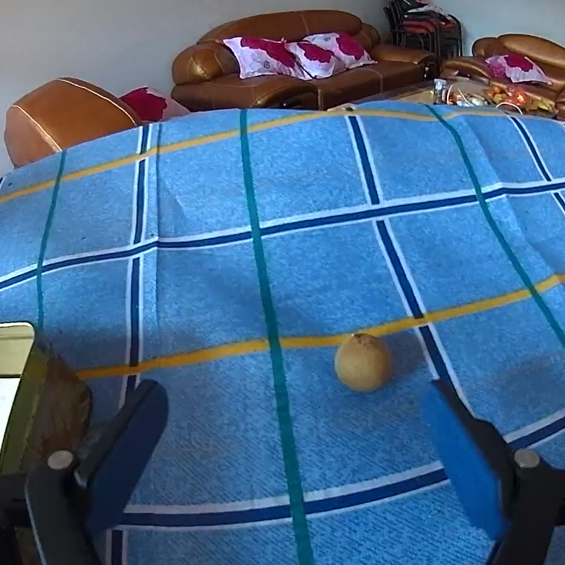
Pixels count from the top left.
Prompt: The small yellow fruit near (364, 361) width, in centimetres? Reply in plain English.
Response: The small yellow fruit near (364, 361) has a width of 2.5 cm.

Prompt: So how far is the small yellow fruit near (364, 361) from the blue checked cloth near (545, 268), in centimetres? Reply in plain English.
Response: The blue checked cloth near (545, 268) lies at a distance from the small yellow fruit near (364, 361) of about 14.1 cm.

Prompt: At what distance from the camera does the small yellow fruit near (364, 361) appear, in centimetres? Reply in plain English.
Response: Along the camera's viewing axis, the small yellow fruit near (364, 361) is 14.7 cm out.

